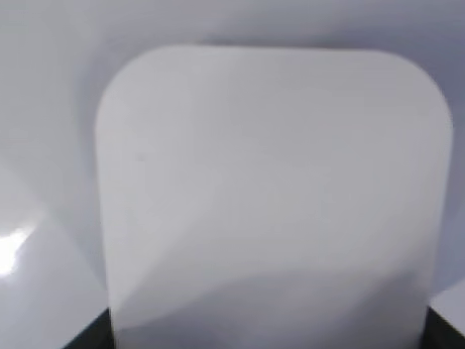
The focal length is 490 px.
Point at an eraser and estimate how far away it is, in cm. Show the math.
Pixel: (272, 252)
Edges: (106, 264), (433, 264)
Apparent size = 433 - 106 = 327 px
Real size ~ 6.0 cm
Distance from the camera = focal length * real size / apparent size = 490 * 6.0 / 327 = 9.0 cm
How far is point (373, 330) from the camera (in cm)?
9.7
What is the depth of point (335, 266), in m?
0.092
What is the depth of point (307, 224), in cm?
8.9
